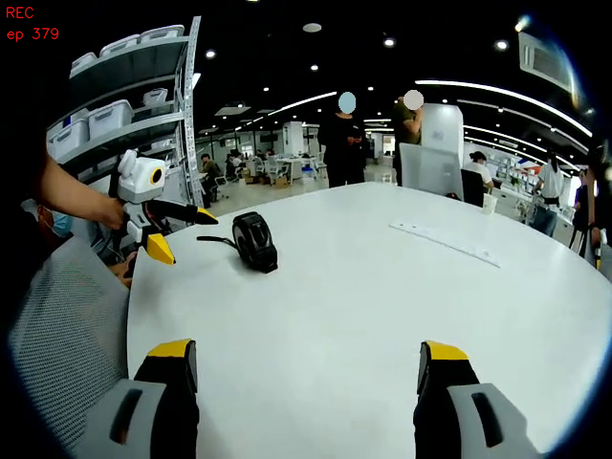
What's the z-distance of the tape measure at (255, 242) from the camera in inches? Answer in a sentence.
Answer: The z-distance from the camera to the tape measure at (255, 242) is 12.2 in.
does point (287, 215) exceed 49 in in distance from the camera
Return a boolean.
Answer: False
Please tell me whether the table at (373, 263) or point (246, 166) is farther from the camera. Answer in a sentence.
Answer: In terms of distance to the camera, between the table at (373, 263) and point (246, 166) the larger belongs to point (246, 166).
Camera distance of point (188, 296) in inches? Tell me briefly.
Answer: The camera sees point (188, 296) at a depth of 10.6 in.
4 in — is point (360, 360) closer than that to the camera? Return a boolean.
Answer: False
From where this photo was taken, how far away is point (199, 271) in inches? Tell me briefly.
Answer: In camera coordinates, point (199, 271) has a depth of 13.2 in.
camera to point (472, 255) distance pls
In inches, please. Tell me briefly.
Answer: From the lens, point (472, 255) is about 12.4 in away.
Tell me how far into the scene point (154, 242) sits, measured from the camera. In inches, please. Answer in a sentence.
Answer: From the look of it, point (154, 242) is 7.1 in from the camera.
